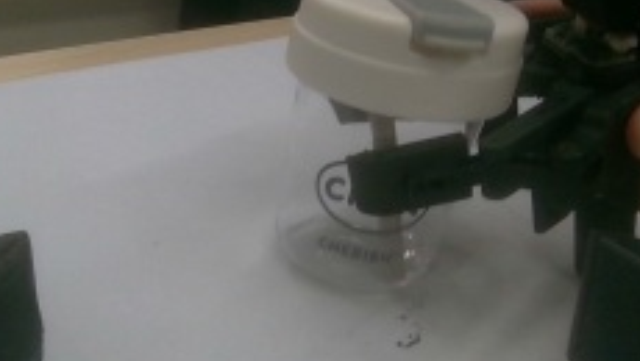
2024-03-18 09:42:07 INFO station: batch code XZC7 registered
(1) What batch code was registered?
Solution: XZC7
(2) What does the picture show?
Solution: A clear container with a white lid and dark printed lettering stands on a white surface, with a black robotic gripper beside it and parts of black jaws at the lower edges.
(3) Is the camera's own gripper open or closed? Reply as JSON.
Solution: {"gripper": "open"}
(4) Need depth of the spot at pixel (196, 23) from the camera. In mm, please.
Solution: About 1764 millimeters
